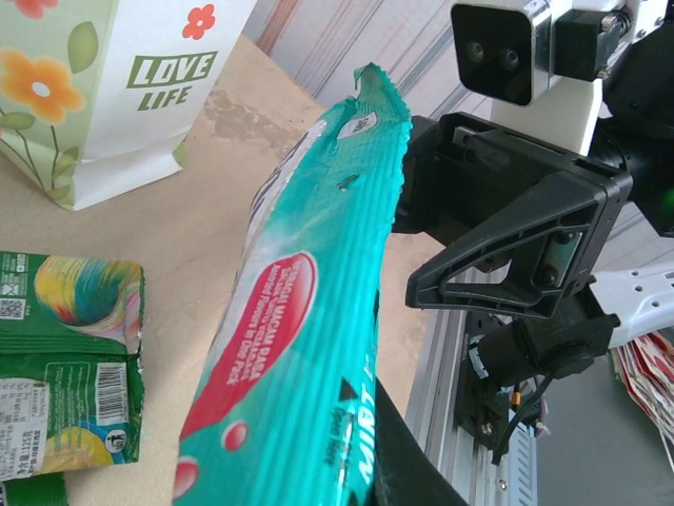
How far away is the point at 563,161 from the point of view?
6.79 inches

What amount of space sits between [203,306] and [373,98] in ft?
0.779

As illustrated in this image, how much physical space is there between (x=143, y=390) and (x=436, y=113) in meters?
0.586

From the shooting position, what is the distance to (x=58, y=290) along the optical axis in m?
0.238

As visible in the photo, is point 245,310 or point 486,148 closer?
point 245,310

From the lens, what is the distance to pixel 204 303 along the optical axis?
0.324 meters

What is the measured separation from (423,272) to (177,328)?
0.216 metres

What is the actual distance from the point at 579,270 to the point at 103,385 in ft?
0.833

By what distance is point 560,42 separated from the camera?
0.153m

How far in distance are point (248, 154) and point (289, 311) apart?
41.5cm

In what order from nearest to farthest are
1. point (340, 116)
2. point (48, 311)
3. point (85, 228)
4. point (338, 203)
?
point (338, 203) < point (340, 116) < point (48, 311) < point (85, 228)

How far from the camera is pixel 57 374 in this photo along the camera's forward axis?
0.220m

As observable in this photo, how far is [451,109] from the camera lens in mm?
649

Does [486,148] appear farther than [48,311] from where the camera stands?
No

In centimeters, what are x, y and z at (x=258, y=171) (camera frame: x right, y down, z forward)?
(-8.3, -8.8, 45.8)

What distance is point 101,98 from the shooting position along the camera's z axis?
0.244m

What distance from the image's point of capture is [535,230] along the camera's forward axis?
0.509 ft

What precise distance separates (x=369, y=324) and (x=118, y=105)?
25.4 cm

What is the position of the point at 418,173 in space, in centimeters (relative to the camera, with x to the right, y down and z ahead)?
(4.5, -4.1, 21.7)

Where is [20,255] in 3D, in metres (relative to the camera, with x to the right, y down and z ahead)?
(-0.187, 0.003, 0.243)

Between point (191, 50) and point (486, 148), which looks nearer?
point (486, 148)

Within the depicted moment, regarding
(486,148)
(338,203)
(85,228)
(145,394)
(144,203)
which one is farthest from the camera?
(144,203)

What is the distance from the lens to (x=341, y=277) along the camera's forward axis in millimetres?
79
